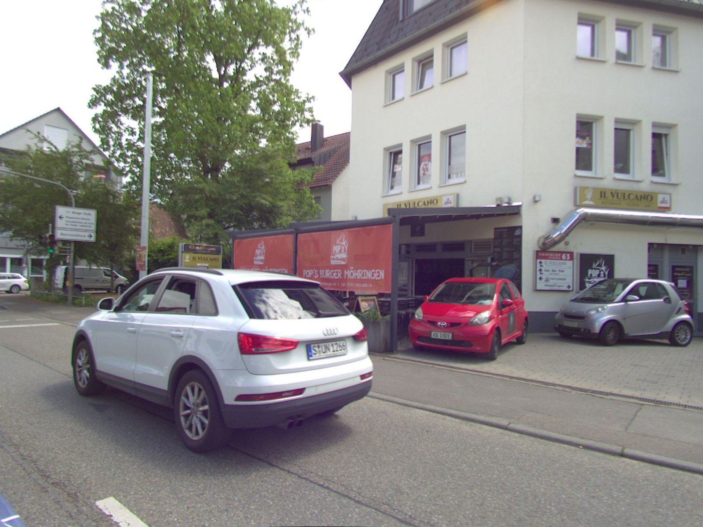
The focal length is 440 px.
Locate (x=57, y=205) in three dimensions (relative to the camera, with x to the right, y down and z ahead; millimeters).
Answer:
(-13763, -2625, 19632)

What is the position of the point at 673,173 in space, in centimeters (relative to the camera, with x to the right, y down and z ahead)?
(942, -257, 1353)

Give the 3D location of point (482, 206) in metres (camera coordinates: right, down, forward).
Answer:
(3.16, -1.36, 10.87)

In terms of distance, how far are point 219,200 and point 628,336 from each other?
16.0 meters

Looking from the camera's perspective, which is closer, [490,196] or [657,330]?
[657,330]

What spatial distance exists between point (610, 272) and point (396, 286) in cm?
747

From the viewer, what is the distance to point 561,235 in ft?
38.8

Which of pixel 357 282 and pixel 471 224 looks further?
pixel 471 224

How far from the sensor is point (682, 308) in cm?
1053

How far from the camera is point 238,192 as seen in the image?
18.3 meters

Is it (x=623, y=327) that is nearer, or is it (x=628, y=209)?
(x=623, y=327)

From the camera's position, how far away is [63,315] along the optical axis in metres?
15.2

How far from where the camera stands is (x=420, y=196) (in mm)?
14657

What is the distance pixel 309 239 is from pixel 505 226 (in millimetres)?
5539

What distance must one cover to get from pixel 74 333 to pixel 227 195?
28.0 ft

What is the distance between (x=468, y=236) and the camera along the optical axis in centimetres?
1330

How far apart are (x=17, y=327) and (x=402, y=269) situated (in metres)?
11.1

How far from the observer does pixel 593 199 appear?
12.5 metres

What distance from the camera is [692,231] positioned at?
527 inches

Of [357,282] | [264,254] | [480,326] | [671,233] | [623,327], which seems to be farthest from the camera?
[671,233]

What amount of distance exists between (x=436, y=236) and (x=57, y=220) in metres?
18.5

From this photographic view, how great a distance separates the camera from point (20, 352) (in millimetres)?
7970

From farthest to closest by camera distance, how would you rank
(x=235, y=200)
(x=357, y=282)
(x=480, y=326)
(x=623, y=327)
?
(x=235, y=200) > (x=623, y=327) > (x=357, y=282) > (x=480, y=326)
